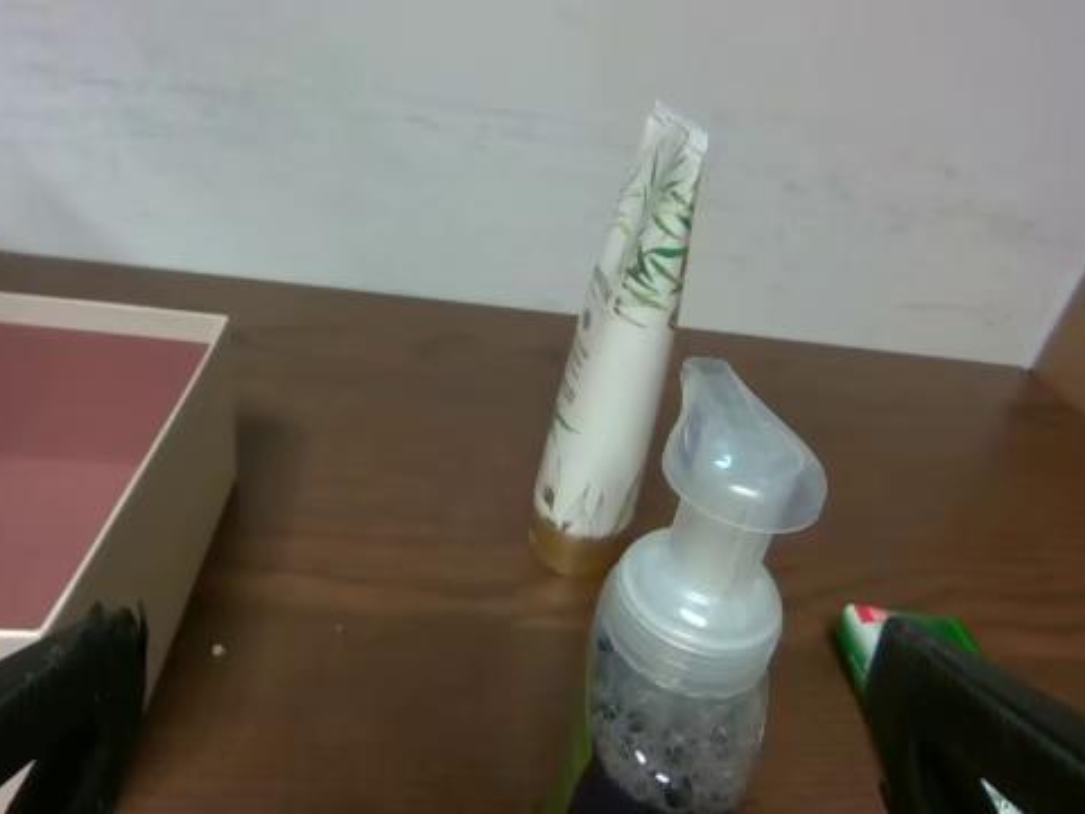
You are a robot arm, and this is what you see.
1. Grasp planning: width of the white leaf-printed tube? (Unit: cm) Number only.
3.9
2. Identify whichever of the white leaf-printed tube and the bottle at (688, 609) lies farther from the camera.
white leaf-printed tube
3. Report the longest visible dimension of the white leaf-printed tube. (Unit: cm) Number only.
20.6
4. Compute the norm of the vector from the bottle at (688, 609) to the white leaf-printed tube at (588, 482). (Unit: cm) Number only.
16.1
